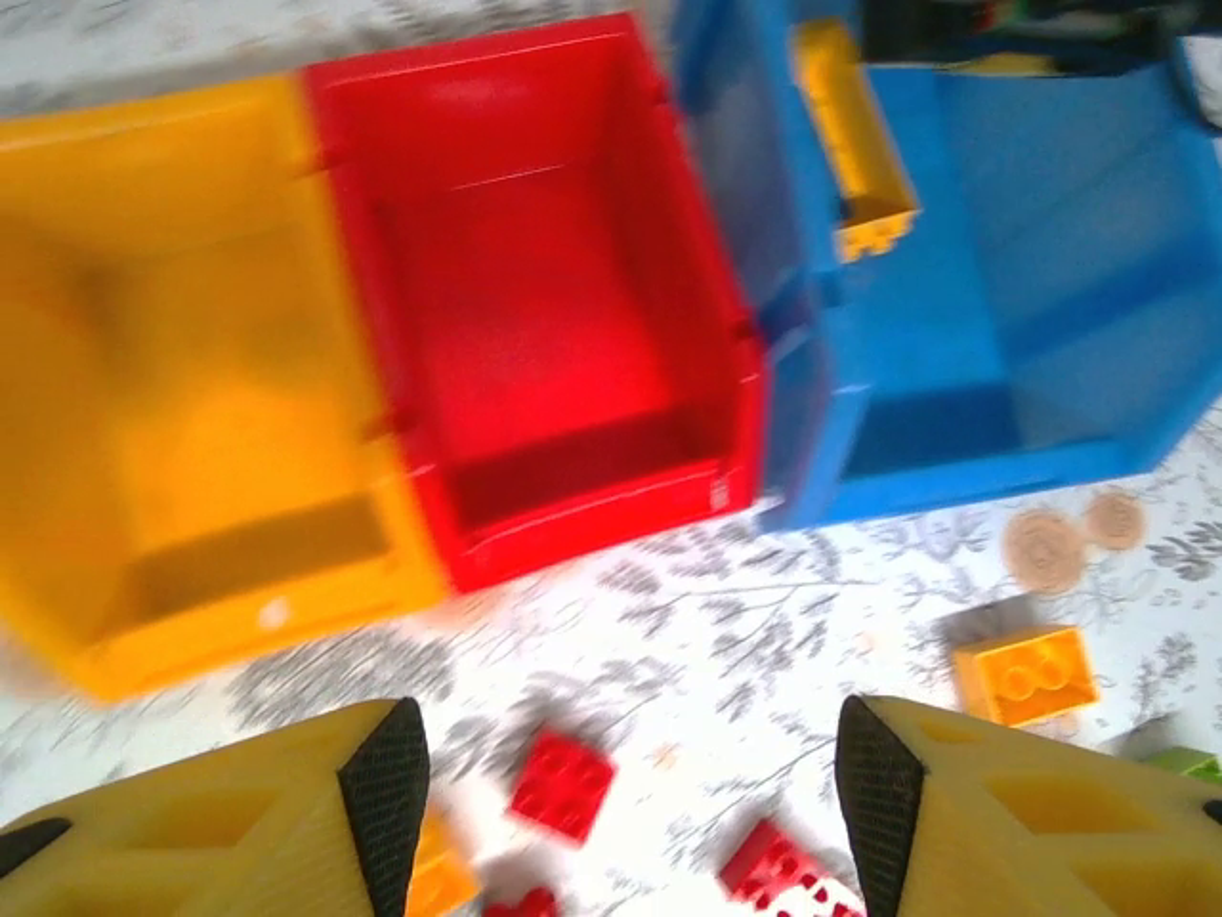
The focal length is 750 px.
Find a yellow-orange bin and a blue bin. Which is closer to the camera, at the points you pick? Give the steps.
Yellow-orange bin: at (210, 511), depth ≈ 28.5 cm
Blue bin: at (1028, 344), depth ≈ 33.0 cm
Compare the depths: 28.5 < 33.0
Closer: yellow-orange bin
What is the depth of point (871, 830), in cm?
8.2
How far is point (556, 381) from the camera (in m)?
0.313
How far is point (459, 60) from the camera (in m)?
0.248
